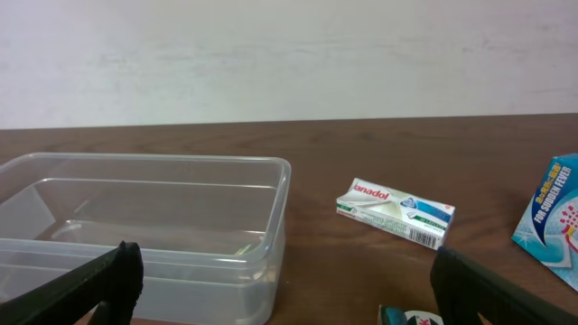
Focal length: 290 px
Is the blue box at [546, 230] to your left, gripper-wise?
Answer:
nope
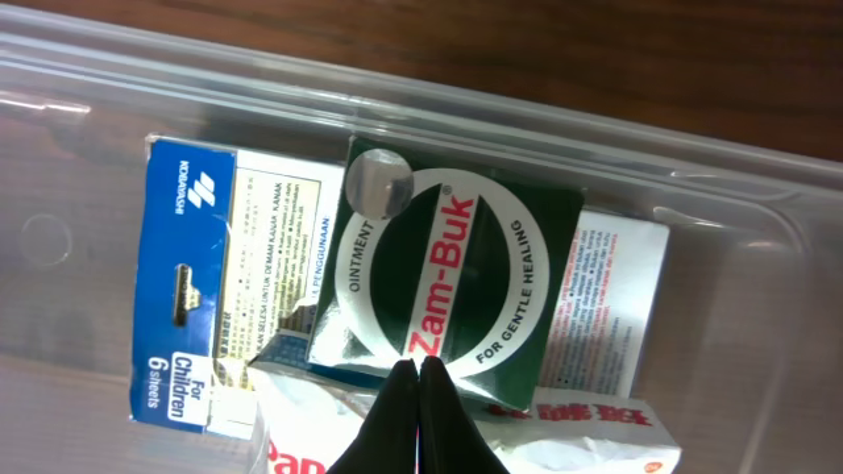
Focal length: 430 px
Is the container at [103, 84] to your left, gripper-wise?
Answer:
yep
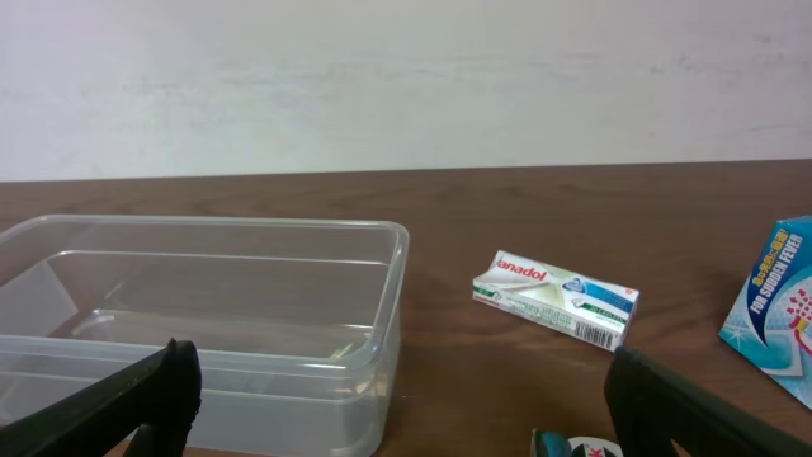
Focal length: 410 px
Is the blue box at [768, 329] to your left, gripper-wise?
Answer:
nope
